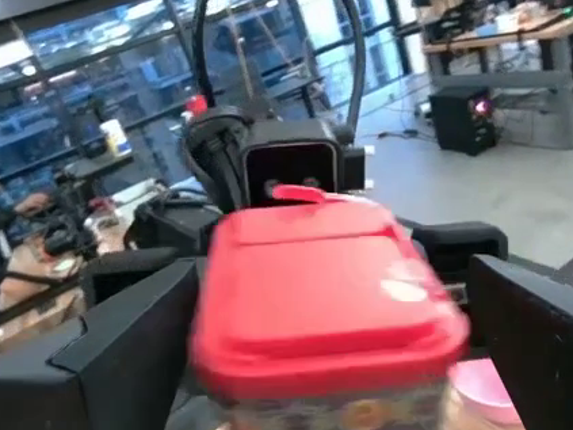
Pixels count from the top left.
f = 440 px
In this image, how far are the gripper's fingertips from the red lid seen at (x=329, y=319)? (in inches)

1.4

